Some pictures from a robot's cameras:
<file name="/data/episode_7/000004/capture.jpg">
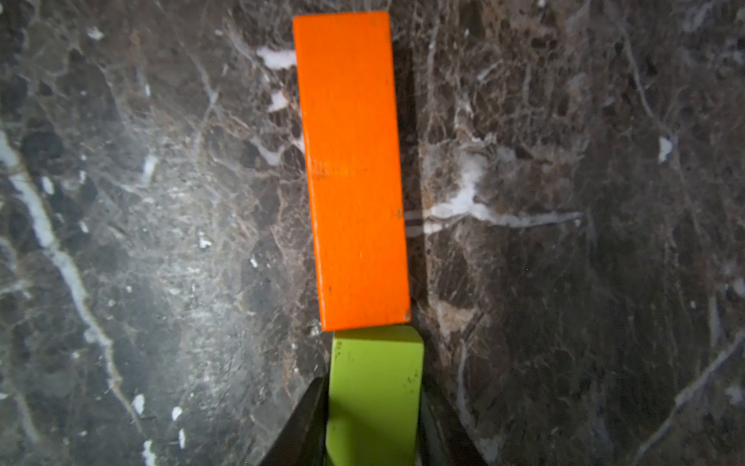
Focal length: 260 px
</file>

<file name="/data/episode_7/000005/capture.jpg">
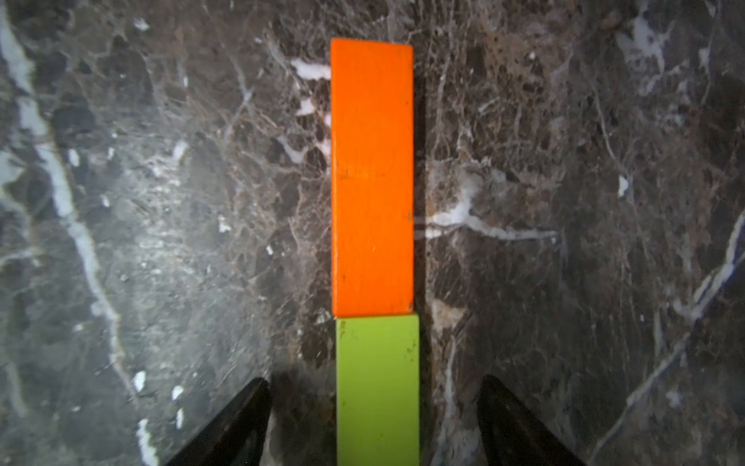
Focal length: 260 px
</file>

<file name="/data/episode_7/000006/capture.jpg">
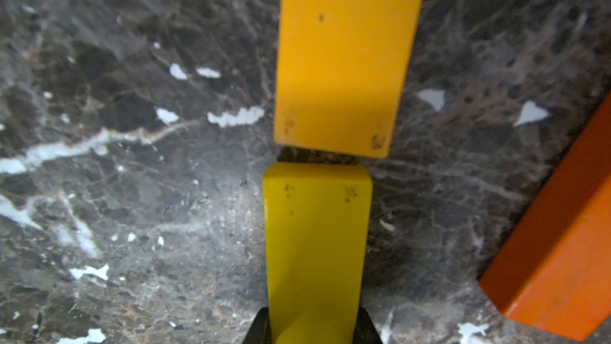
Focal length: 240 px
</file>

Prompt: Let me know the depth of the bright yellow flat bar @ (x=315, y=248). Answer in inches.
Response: about 2.7 in

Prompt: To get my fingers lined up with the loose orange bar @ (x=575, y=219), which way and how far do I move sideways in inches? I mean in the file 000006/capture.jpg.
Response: 2.8 in right

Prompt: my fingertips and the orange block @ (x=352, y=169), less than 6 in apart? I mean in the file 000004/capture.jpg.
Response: yes

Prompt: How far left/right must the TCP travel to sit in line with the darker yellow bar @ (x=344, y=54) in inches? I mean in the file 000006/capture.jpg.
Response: 0.3 in right

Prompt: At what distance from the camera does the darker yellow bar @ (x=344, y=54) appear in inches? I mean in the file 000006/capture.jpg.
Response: about 2.1 in

